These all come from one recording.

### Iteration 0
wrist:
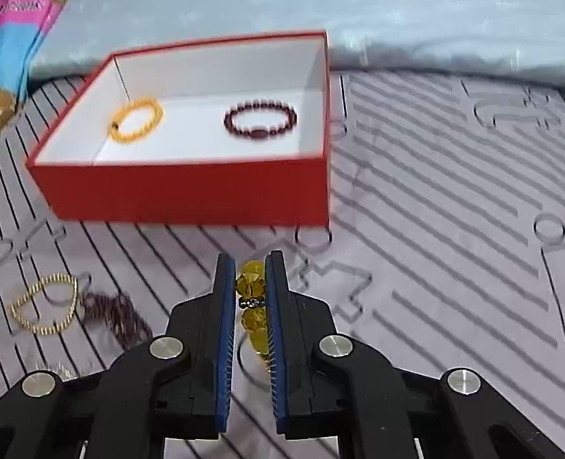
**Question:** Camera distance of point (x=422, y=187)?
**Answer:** 303 mm.

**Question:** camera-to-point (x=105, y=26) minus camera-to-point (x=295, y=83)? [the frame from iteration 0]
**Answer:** 108 mm.

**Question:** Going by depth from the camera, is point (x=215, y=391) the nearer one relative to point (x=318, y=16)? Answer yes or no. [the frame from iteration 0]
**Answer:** Yes.


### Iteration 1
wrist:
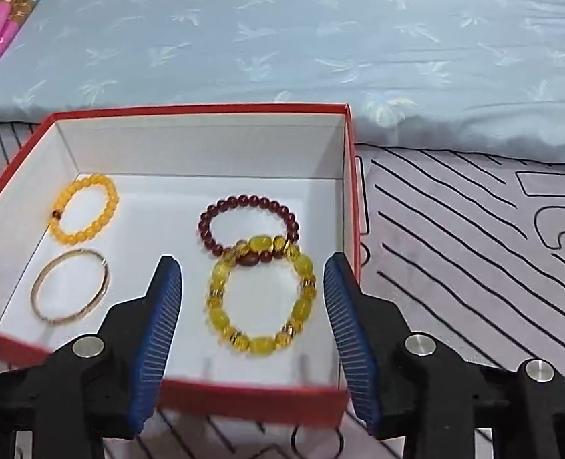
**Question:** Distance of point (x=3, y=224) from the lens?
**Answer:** 237 mm.

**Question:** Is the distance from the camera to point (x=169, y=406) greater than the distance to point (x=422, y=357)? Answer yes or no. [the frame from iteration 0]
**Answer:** No.


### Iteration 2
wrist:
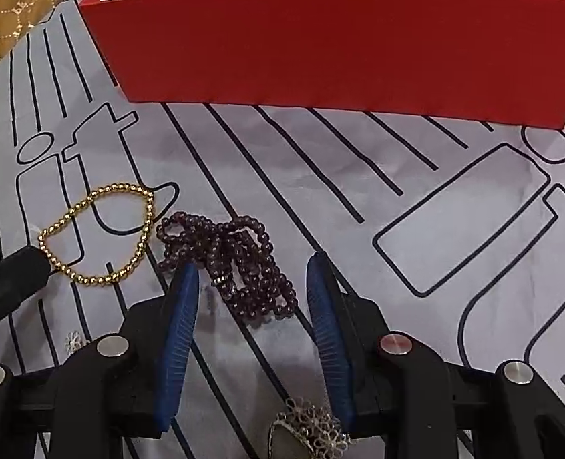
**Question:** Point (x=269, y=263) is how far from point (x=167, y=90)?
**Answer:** 111 mm.


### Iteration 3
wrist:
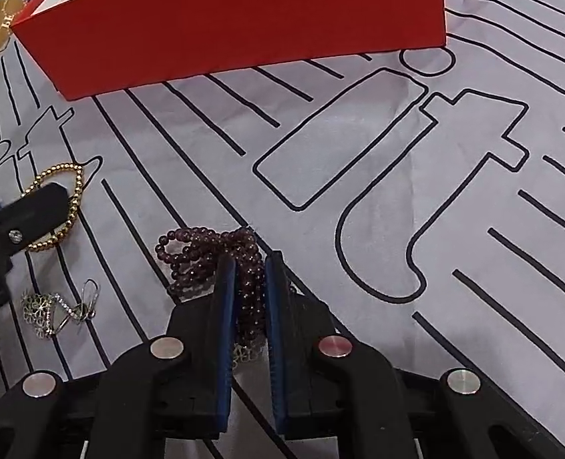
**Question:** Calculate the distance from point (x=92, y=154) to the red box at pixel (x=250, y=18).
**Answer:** 106 mm.


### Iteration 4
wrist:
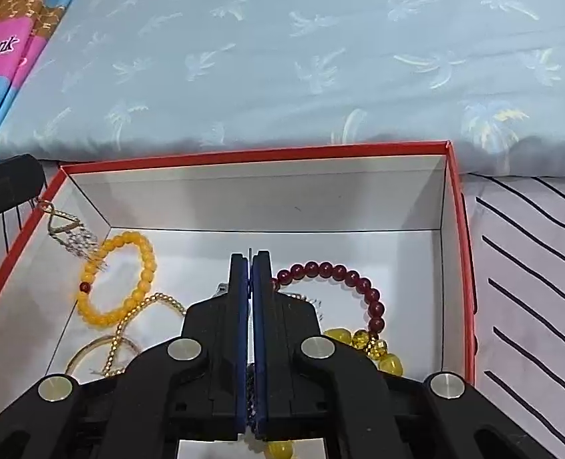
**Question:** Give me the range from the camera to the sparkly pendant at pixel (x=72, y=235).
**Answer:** 248 mm.

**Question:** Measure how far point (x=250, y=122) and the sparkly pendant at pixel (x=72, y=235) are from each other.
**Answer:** 139 mm.

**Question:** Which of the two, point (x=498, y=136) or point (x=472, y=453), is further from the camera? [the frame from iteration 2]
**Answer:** Point (x=498, y=136).

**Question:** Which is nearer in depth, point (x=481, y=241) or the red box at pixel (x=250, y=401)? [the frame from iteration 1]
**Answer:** The red box at pixel (x=250, y=401).

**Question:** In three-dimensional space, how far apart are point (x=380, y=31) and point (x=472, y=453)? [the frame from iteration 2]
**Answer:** 148 mm.

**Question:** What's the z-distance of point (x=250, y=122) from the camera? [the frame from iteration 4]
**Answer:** 258 mm.

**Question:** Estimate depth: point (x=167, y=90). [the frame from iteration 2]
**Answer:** 197 mm.

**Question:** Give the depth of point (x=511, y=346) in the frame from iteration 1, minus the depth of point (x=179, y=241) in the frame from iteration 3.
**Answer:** 54 mm.

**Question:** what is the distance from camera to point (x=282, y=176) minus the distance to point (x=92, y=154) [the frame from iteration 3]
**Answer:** -39 mm.

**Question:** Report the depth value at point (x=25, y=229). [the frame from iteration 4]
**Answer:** 210 mm.

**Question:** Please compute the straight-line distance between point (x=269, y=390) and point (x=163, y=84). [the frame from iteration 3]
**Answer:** 166 mm.

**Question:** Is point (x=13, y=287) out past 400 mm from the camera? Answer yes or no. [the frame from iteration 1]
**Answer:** No.

